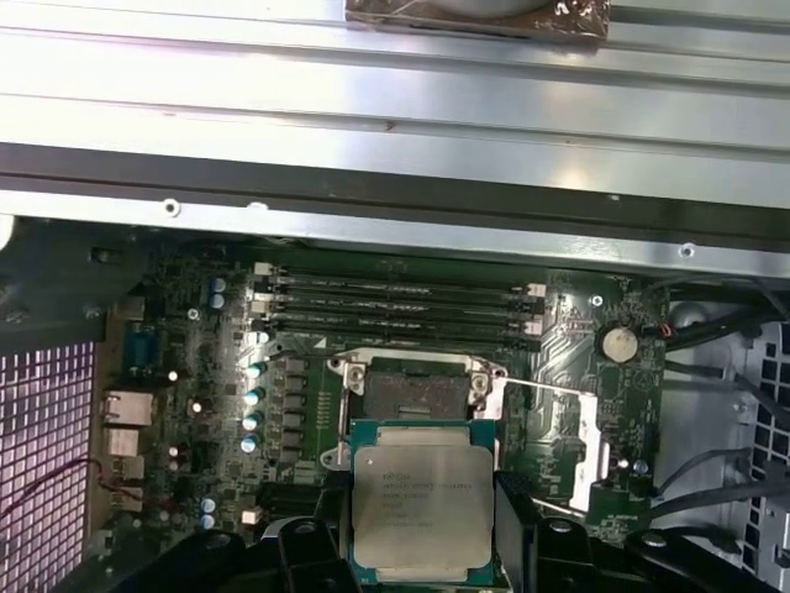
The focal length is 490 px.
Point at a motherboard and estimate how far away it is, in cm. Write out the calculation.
Location: (262, 346)
Opposite edges: (106, 396), (660, 389)
Span in pixels = √((660 − 106)² + (396 − 389)²) = 554 px
True span ≈ 30.6 cm
Distance = focal length × true span / span in pixels = 490 × 30.6 / 554 = 27.1 cm
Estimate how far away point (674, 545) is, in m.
0.101
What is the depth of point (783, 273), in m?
0.132
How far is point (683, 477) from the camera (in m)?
0.300
